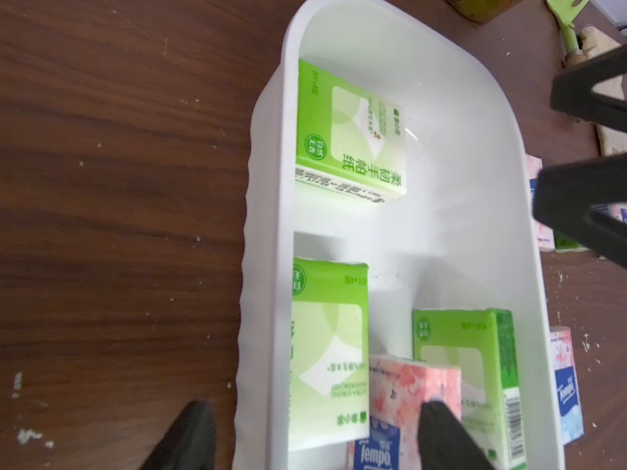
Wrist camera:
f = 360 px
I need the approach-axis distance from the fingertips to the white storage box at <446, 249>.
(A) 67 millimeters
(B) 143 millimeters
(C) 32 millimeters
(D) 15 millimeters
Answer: (B)
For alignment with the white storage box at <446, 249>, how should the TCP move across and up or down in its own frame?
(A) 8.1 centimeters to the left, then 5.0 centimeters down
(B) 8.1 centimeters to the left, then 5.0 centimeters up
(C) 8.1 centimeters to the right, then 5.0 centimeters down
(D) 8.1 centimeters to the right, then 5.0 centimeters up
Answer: (C)
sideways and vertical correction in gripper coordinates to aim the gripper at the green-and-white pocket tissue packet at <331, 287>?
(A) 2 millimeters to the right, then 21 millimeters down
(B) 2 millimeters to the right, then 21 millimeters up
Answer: (A)
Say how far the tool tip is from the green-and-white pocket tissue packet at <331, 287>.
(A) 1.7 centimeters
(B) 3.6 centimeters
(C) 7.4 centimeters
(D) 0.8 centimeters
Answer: (C)
